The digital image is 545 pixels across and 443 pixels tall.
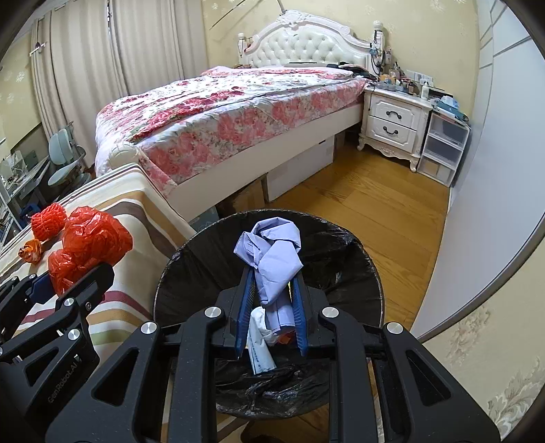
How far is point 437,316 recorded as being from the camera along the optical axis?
1.397 ft

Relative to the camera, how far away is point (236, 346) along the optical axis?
0.065 meters

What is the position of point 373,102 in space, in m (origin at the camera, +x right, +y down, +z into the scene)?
(0.753, -0.883, 1.261)

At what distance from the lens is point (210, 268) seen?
294mm

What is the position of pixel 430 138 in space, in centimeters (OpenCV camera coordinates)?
(115.9, -61.0, 113.8)

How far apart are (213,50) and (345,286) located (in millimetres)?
3504

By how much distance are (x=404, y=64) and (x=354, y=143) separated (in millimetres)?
936

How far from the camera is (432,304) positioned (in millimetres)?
535

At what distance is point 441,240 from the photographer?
0.879m

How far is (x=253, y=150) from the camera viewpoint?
0.853 meters

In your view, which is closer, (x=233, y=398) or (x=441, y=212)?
(x=233, y=398)

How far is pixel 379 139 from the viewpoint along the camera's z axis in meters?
1.406

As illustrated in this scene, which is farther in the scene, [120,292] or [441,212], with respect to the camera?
[441,212]

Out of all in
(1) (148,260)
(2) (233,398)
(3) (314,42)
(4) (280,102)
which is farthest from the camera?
(3) (314,42)

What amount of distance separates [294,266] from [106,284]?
0.399ft

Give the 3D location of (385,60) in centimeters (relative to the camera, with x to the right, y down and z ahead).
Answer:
(97.6, -139.3, 122.7)

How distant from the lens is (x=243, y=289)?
0.095 metres

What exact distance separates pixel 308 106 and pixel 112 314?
110.5 centimetres

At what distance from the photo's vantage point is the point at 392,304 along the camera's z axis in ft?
2.295

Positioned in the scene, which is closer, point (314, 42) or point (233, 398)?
point (233, 398)

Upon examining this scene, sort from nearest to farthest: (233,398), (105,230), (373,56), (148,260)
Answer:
(105,230)
(233,398)
(148,260)
(373,56)

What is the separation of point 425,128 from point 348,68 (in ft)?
2.462

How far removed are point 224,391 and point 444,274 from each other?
0.808 metres
